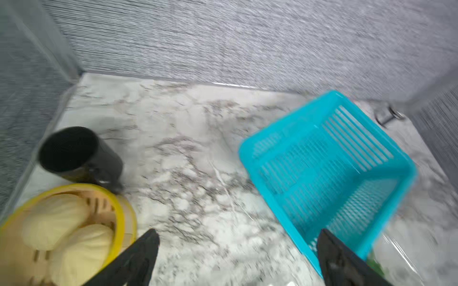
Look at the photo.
Q1. Right or left: which direction should I push the black cup to close its gap with the photo's centre line?
A1. Right

Q2. If an object sitting exactly at the photo's centre swapped places with the teal basket seen at column 333, row 174, which way would the teal basket seen at column 333, row 174 move, left or right?
A2. Left

